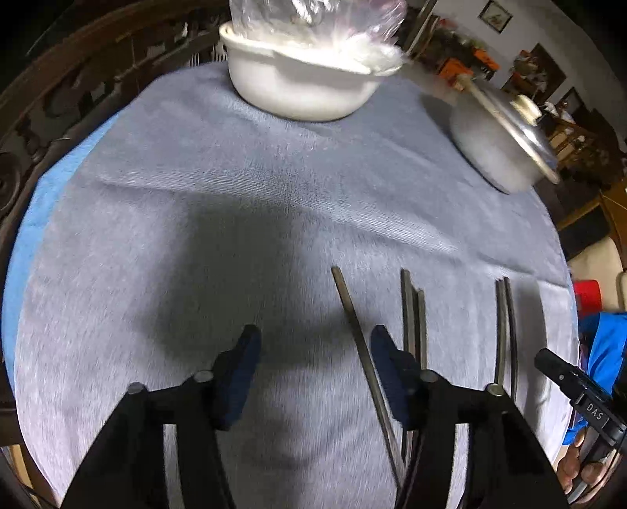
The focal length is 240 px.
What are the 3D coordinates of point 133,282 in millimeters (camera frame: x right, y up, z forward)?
(-112, -8, 119)

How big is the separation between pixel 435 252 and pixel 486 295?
75 millimetres

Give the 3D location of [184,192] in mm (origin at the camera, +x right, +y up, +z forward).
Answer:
(-92, 54, 148)

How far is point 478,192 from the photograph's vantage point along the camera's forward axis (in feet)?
0.813

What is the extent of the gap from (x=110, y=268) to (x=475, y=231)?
0.325 m

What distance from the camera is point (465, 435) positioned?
13.5 cm

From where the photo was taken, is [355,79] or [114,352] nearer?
[114,352]

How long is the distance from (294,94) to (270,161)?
7.1 cm

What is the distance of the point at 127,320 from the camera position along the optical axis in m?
0.111

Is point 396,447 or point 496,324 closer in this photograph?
point 396,447

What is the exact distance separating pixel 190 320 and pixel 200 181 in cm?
9.9

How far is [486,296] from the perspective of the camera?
18.8 centimetres

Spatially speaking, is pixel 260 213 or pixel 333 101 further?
pixel 333 101

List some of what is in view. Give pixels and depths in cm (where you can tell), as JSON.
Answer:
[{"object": "single chopstick", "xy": [354, 325], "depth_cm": 14.7}, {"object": "grey-blue cloth", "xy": [195, 188], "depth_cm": 15.2}, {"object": "lidded metal pot", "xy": [505, 137]}, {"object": "clear plastic bag", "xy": [320, 23]}]

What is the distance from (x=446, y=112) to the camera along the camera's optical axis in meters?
0.334

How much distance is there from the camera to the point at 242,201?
158mm

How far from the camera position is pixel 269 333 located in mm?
133

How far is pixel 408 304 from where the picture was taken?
0.534 ft
